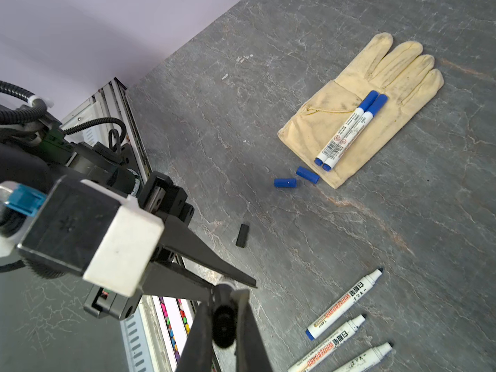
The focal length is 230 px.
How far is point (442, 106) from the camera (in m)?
0.341
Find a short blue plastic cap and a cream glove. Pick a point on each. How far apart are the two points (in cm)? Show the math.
Short blue plastic cap: pixel (374, 93), depth ≈ 36.1 cm
Cream glove: pixel (399, 74), depth ≈ 36.9 cm
Difference in the image plane ≈ 5.4 cm
Depth difference = 36.9 − 36.1 = 0.8 cm
Total distance = √(difference in the image plane² + depth difference²) = √(5.4² + 0.8²) = 5.5 cm
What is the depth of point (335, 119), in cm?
38.4
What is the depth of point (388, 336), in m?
0.283
